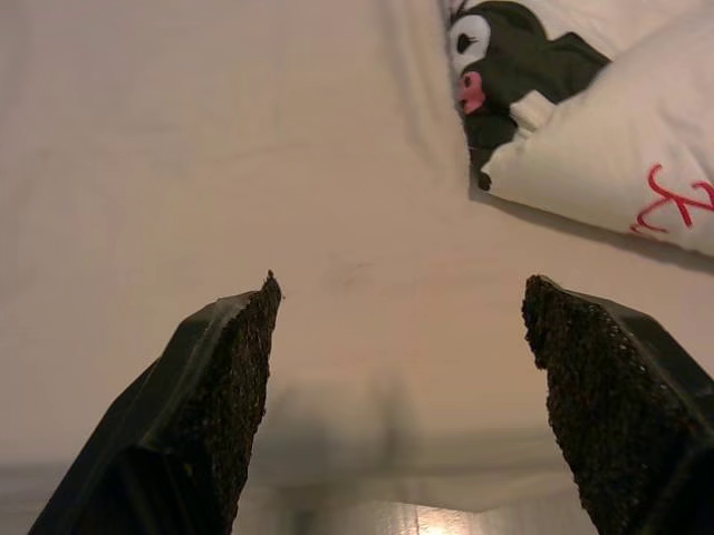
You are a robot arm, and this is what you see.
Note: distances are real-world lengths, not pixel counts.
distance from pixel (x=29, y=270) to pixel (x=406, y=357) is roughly 29.9 centimetres
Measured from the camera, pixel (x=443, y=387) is 30.9 centimetres away.
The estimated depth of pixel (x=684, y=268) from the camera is 32.5 centimetres.
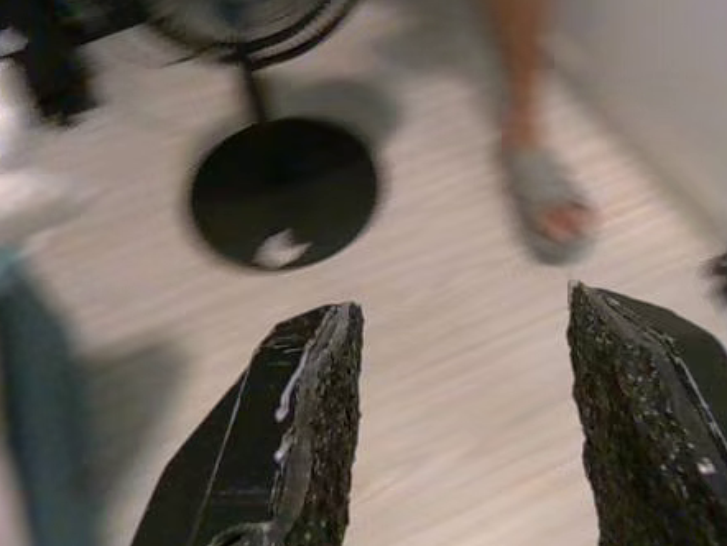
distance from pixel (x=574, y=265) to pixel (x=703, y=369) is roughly 98.0 centimetres
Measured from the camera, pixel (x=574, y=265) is 100.9 centimetres away.
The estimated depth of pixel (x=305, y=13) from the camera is 85.3 centimetres.
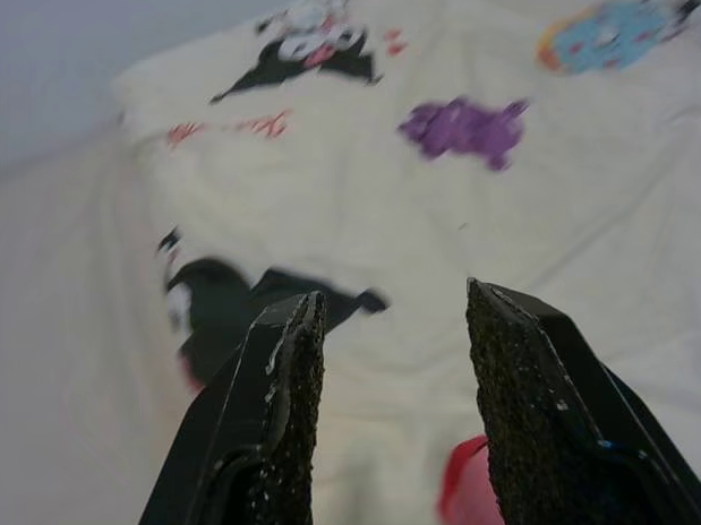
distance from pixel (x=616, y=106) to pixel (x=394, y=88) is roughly 20.5 centimetres
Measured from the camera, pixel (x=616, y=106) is 37.2 centimetres away.
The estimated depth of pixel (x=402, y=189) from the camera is 36.0 centimetres.
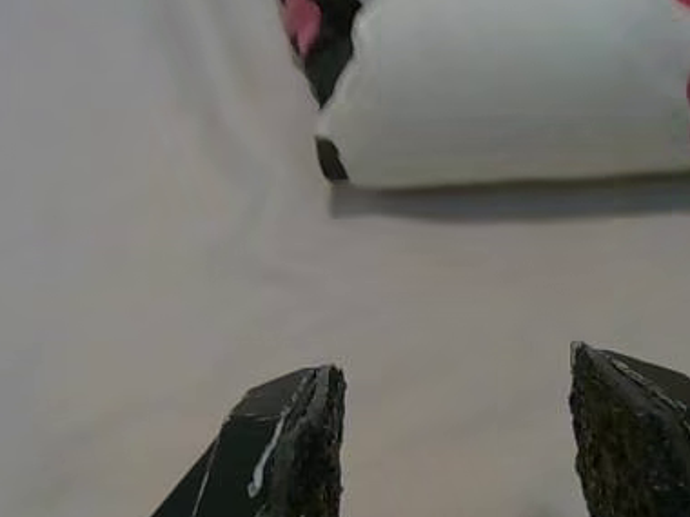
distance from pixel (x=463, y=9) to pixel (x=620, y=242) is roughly 7.8 centimetres
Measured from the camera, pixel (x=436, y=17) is 20.8 centimetres away.
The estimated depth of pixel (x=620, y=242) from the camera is 20.9 centimetres.
